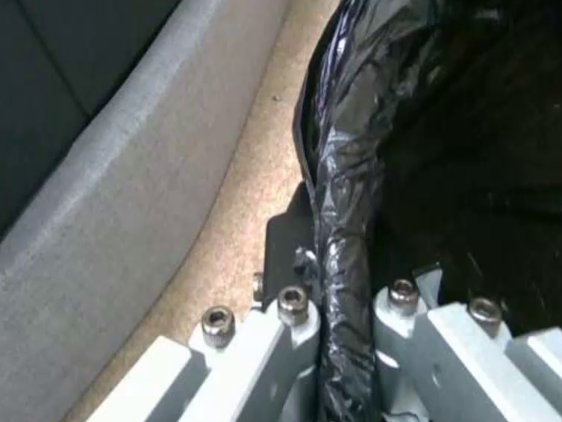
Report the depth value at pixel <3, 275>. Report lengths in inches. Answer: approx. 11.5 in
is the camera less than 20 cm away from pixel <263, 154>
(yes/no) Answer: no
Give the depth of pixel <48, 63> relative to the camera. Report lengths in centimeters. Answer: approx. 30.8 cm
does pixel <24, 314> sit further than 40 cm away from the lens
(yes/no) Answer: no
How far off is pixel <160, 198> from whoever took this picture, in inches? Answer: approx. 16.4 in
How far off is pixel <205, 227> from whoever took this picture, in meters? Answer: approx. 0.508 m
